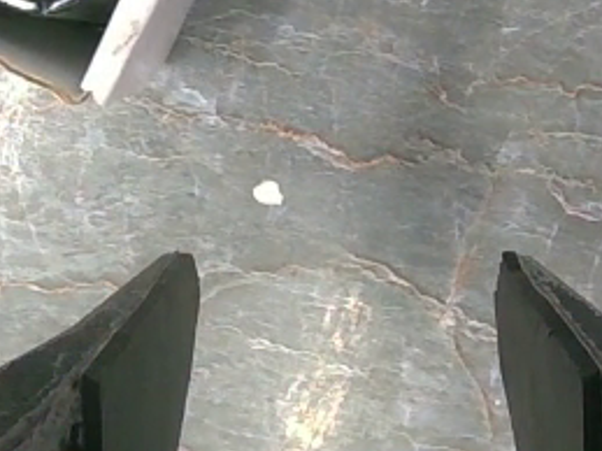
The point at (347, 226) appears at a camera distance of 23.1 cm.
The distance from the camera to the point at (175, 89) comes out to 22.3 cm.
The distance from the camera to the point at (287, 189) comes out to 23.0 cm.
